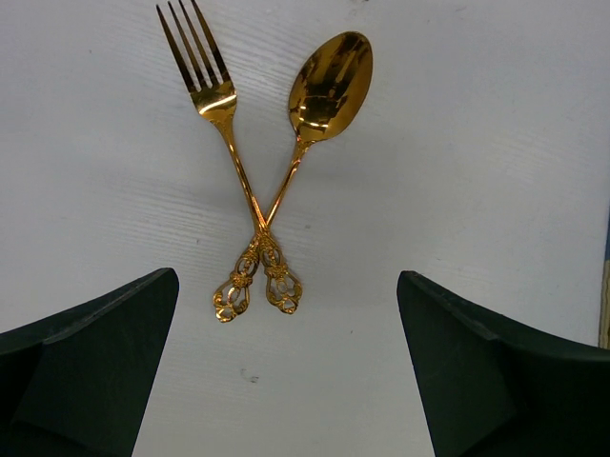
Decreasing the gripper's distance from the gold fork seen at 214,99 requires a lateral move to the left.
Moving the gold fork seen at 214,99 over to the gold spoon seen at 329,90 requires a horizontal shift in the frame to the right.
